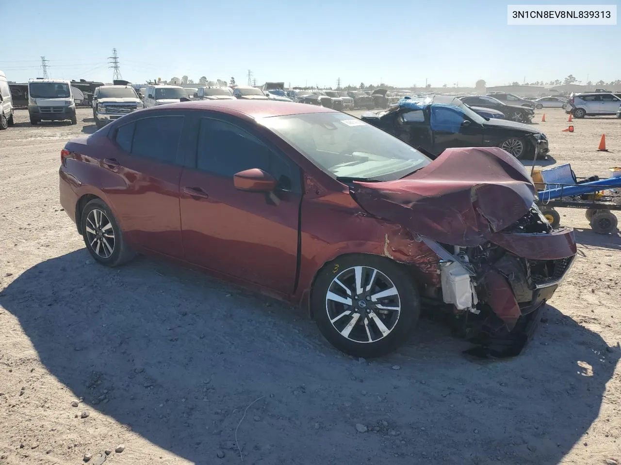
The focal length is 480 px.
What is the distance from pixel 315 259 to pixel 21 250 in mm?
4142

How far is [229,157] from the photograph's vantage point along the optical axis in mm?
4082

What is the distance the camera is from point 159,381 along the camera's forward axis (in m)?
3.36

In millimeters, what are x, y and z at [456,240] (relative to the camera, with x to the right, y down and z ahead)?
(948, 55, 3143)

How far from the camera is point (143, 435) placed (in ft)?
9.37

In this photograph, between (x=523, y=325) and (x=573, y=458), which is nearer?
(x=573, y=458)

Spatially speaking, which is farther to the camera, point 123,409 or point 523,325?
point 523,325

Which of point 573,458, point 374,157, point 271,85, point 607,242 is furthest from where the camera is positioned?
point 271,85

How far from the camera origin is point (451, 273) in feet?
10.5

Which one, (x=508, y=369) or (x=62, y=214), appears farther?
(x=62, y=214)

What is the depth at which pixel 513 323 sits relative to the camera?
3.35m

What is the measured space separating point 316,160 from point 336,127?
0.82 metres

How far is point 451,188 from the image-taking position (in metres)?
3.36

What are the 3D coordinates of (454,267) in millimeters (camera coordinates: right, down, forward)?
(960, 231, 3213)

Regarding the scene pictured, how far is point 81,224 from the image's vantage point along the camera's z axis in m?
5.31

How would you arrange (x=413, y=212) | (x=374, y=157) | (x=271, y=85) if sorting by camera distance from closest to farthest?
1. (x=413, y=212)
2. (x=374, y=157)
3. (x=271, y=85)

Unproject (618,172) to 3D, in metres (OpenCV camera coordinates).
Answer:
(4.14, -0.81, 6.50)

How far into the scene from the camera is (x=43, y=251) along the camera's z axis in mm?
5758

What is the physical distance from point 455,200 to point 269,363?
177cm

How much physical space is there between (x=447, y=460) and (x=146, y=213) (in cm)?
334

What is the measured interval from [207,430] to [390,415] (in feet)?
3.69

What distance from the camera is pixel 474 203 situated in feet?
10.7

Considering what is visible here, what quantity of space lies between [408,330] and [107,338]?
2.38 metres
